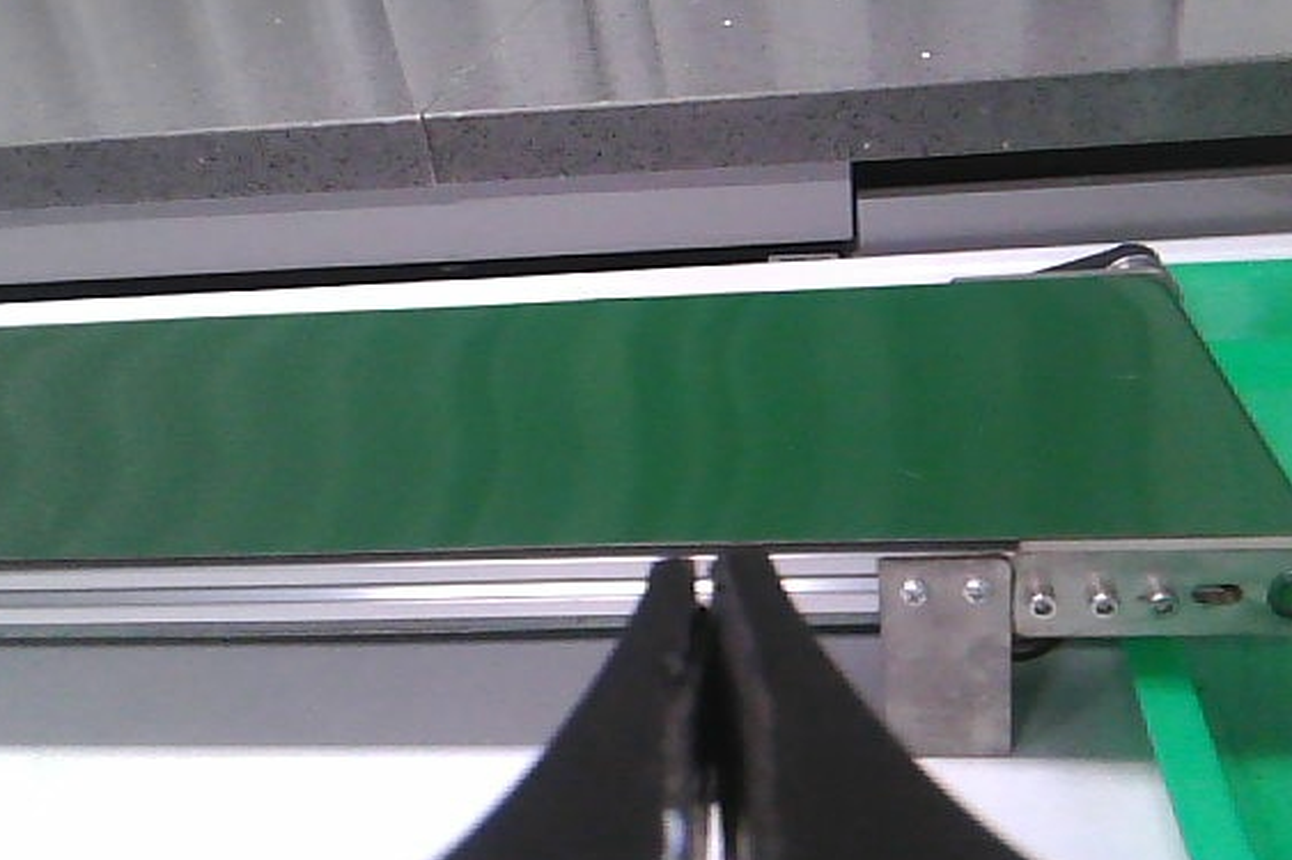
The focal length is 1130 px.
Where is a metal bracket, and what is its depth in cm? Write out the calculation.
Position in the image: (944, 604)
Endpoints: (884, 654), (1010, 654)
Size in pixels = 1010 - 884 = 126 px
Real size: about 3.3 cm
Distance from the camera = focal length * real size / size in pixels = 1130 * 3.3 / 126 = 29.6 cm
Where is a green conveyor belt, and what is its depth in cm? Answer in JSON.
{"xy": [1052, 404], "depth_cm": 34.2}
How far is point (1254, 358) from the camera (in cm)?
47.9
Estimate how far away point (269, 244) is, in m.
0.638
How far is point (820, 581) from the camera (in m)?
0.297
